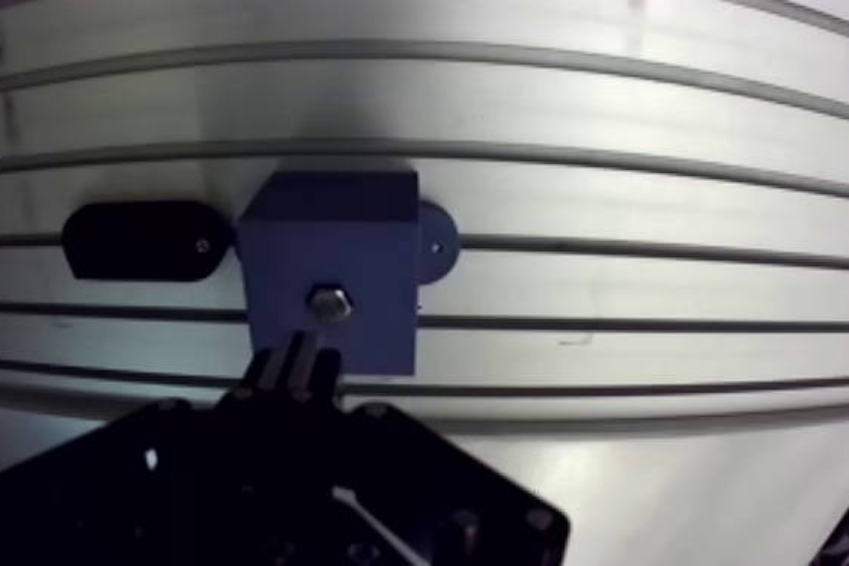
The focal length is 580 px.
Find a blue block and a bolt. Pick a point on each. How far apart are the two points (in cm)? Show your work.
Blue block: at (328, 232), depth: about 22.9 cm
Bolt: at (328, 301), depth: about 24.1 cm
Difference in the image plane: about 2.8 cm
Depth difference = 24.1 - 22.9 = 1.2 cm
Total distance = sqrt(difference in the image plane^2 + depth difference^2) = sqrt(2.8^2 + 1.2^2) = 3.0 cm
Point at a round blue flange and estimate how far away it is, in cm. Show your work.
Position in the image: (440, 237)
Edge pixels: (439, 206), (439, 279)
Span in the image = 279 - 206 = 73 px
True span: about 3.8 cm
Distance = focal length * true span / span in the image = 580 * 3.8 / 73 = 30.2 cm
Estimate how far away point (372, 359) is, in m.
0.257
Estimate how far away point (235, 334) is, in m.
0.337
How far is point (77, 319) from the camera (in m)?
0.333
